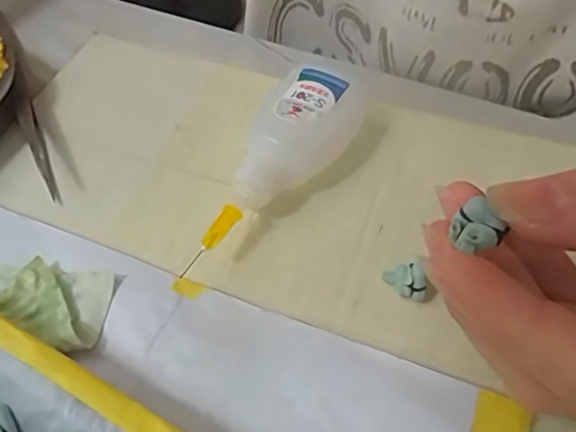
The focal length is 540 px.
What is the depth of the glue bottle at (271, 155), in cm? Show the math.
Endpoints: (344, 70), (181, 278)
Actual span ≈ 9.5 cm
Apparent span = √((344 - 181)² + (278 - 70)²) = 264 px
Depth = focal length × actual span / apparent span = 540 × 9.5 / 264 = 19.4 cm
